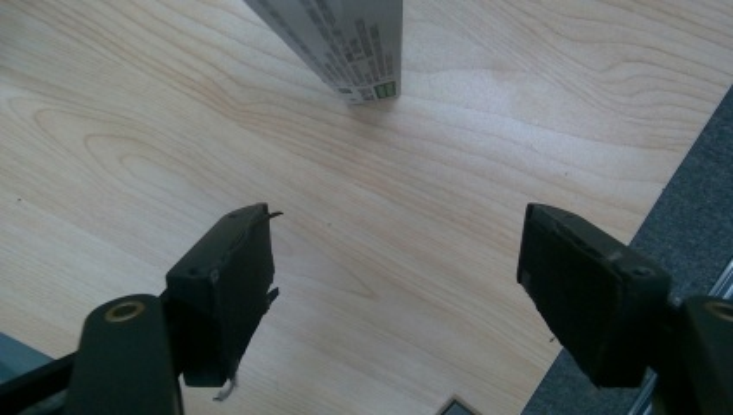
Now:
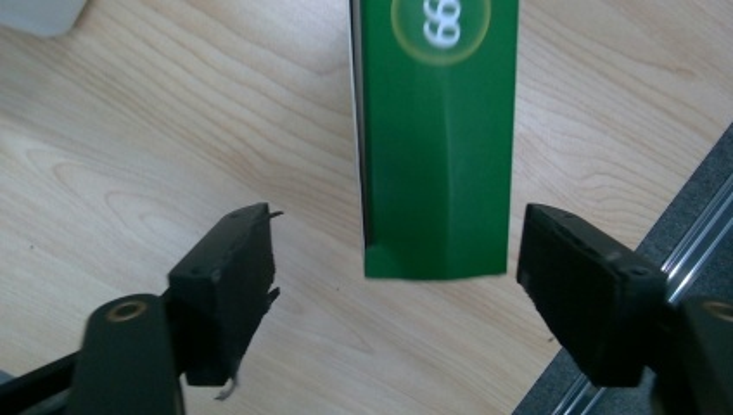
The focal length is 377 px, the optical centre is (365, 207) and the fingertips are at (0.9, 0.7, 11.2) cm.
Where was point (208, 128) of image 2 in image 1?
[178, 57]
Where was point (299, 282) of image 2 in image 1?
[287, 219]
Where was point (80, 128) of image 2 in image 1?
[55, 71]
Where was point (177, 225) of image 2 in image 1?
[156, 165]
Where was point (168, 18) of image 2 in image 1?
out of view
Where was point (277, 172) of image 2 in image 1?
[252, 96]
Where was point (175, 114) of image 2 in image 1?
[145, 46]
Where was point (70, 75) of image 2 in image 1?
[41, 16]
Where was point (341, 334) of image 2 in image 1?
[338, 277]
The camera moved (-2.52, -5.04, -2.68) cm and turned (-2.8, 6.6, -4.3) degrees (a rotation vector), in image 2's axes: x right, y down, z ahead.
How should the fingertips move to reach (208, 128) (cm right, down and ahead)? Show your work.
Match in image 1: (178, 57)
Lens distortion: small
Without the rotation = (178, 57) rotated by (2.8, -6.6, 4.3) degrees = (129, 8)
Disparity in y = 8 - 128 = -120 px
Pixels from centre = 8 - 207 = -199 px
Depth = (focal length * move down - pixels from centre * move ahead) / disparity = (377 * (-5.04) - (-199) * (-2.68)) / (-120) = (-1900.08 - 533.32) / (-120) = -2433.4 / (-120) = 20.3 cm
Right of the camera = (x - centre x) * depth / focal length = (208 - 365) * 20.3 / 377 = -8.5 cm
Down from the camera = (y - centre y) * depth / focal length = (128 - 207) * 20.3 / 377 = -4.3 cm
From the fingertips = (right, down, depth) - fingertips = (-8.5, -4.3, 20.3) - (0.9, 0.7, 11.2) = (-9.4, -5.0, 9.1) cm
Between the fingers? no
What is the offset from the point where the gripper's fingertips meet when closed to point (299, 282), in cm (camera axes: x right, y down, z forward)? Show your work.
Match in image 1: (287, 219)
Lens distortion: small
Without the rotation = (287, 219) rotated by (2.8, -6.6, 4.3) degrees = (240, 193)
Disparity in y = 193 - 282 = -89 px
Pixels from centre = 193 - 207 = -14 px
Depth = (focal length * move down - pixels from centre * move ahead) / disparity = (377 * (-5.04) - (-14) * (-2.68)) / (-89) = (-1900.08 - 37.52) / (-89) = -1937.6 / (-89) = 21.8 cm
Right of the camera = (x - centre x) * depth / focal length = (299 - 365) * 21.8 / 377 = -3.8 cm
Down from the camera = (y - centre y) * depth / focal length = (282 - 207) * 21.8 / 377 = 4.3 cm
From the fingertips = (right, down, depth) - fingertips = (-3.8, 4.3, 21.8) - (0.9, 0.7, 11.2) = (-4.7, 3.6, 10.6) cm
Between the fingers? no
